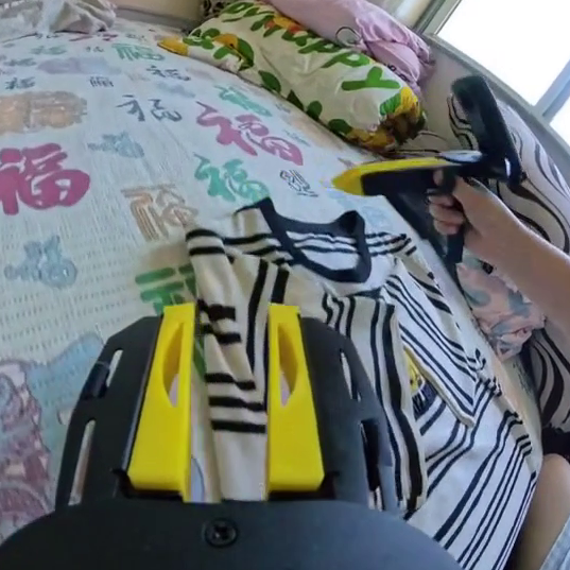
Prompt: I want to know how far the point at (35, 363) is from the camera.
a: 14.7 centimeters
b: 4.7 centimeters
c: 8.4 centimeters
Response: a

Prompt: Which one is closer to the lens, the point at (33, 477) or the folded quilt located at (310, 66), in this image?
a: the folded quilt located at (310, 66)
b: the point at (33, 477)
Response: b

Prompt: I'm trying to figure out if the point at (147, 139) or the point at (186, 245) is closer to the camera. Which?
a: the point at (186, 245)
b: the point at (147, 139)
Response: a

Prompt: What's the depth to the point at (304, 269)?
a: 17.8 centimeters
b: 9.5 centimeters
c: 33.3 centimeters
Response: c

